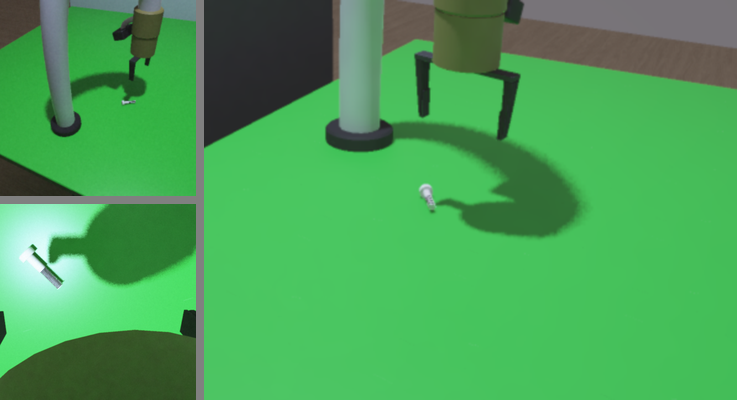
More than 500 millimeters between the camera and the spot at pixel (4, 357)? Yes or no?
no
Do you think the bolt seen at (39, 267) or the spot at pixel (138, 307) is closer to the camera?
It's the bolt seen at (39, 267).
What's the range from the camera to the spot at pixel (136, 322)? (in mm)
Looks like 235 millimeters.
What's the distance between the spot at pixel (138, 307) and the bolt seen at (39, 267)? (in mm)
It comes to 105 millimeters.
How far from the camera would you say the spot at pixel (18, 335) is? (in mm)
It's about 229 millimeters away.
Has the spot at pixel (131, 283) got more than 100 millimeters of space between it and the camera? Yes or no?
yes
